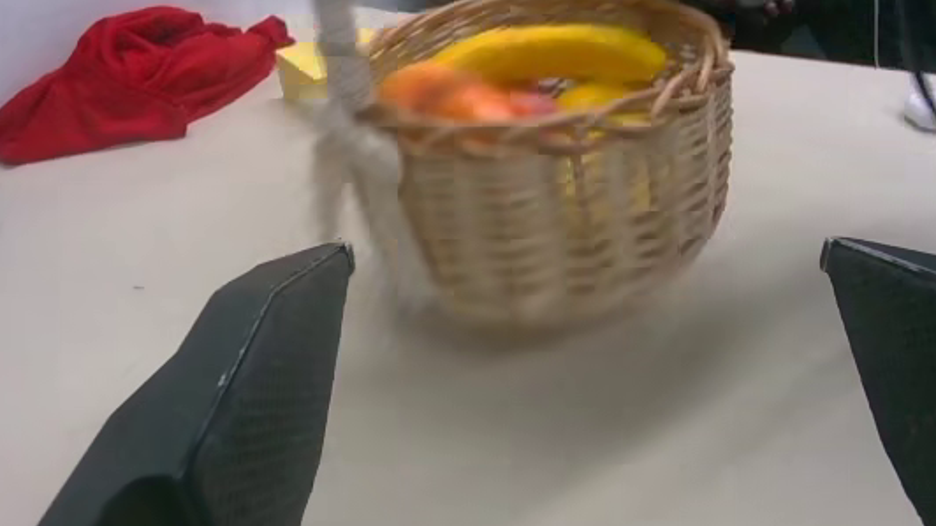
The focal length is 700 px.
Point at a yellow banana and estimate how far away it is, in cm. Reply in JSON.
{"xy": [551, 51], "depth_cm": 35.4}
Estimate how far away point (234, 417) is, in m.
0.064
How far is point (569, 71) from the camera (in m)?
0.354
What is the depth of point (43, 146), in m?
0.599
